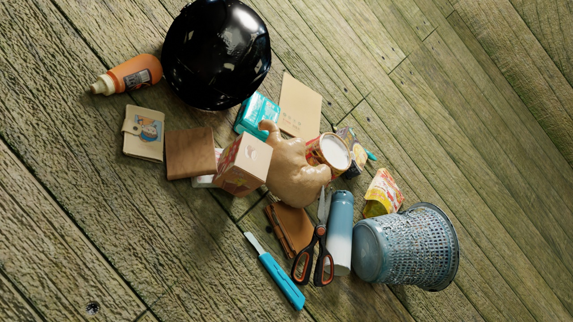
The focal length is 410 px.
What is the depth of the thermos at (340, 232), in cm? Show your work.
Edges: (341, 189), (337, 275)
True size parallel to the image plane ≈ 21.4 cm
Size in the image = √((341 - 337)² + (275 - 189)²) = 86 px
Depth = focal length · true size / size in the image = 410 · 21.4 / 86 = 102.0 cm
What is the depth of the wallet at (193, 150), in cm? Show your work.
Edges: (165, 156), (214, 150)
True size parallel to the image plane ≈ 10.2 cm
Size in the image = √((214 - 165)² + (156 - 150)²) = 49 px
Depth = focal length · true size / size in the image = 410 · 10.2 / 49 = 85.3 cm
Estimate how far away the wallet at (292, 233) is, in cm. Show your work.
Edges: (267, 205), (295, 256)
True size parallel to the image plane ≈ 13.6 cm
Size in the image = √((295 - 267)² + (256 - 205)²) = 58 px
Depth = focal length · true size / size in the image = 410 · 13.6 / 58 = 96.1 cm
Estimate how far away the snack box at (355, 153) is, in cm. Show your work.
Edges: (348, 125), (356, 176)
True size parallel to the image plane ≈ 14.7 cm
Size in the image = √((356 - 348)² + (176 - 125)²) = 52 px
Depth = focal length · true size / size in the image = 410 · 14.7 / 52 = 115.9 cm
